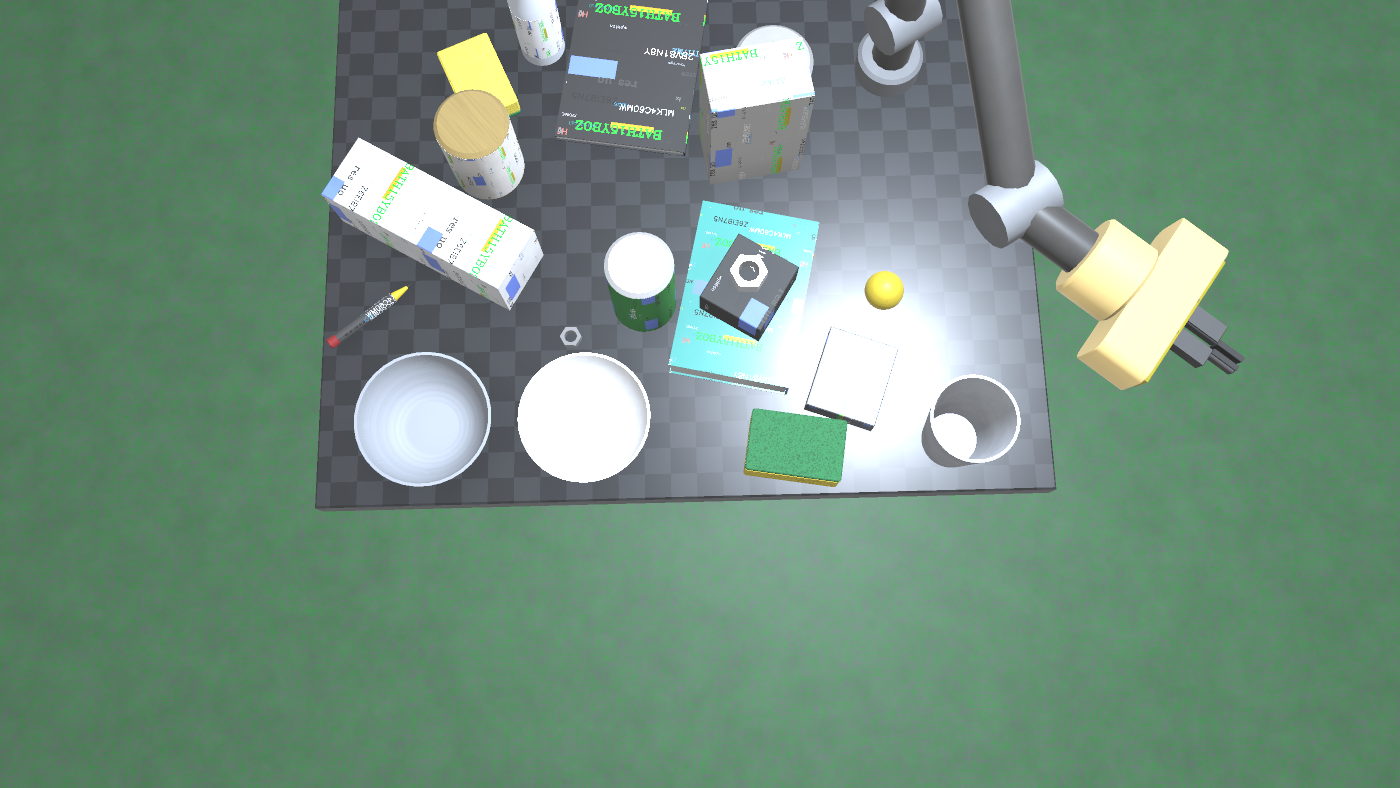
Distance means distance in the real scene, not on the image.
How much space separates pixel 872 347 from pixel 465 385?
41.1cm

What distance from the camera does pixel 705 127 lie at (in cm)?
113.8

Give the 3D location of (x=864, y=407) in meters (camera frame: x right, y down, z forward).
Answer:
(0.164, 0.013, 1.131)

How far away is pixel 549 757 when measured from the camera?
174.9cm

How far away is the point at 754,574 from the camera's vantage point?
1811 millimetres

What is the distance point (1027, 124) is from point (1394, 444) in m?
1.313

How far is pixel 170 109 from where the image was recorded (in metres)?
1.984

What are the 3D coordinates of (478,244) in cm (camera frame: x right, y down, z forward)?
(-21.8, -14.7, 111.7)

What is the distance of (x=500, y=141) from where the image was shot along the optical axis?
1.105m

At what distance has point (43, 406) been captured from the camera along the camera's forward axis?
186.7cm

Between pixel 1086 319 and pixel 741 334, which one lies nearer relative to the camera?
pixel 741 334

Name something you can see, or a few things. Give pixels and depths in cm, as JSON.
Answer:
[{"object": "can", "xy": [641, 281], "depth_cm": 105.9}]

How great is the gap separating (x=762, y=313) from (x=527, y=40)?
1.279 feet

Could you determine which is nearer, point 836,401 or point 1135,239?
point 1135,239

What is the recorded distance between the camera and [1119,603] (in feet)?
5.915

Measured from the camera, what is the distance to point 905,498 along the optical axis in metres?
1.839

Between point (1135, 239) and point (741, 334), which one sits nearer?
point (1135, 239)

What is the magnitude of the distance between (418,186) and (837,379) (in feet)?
1.508
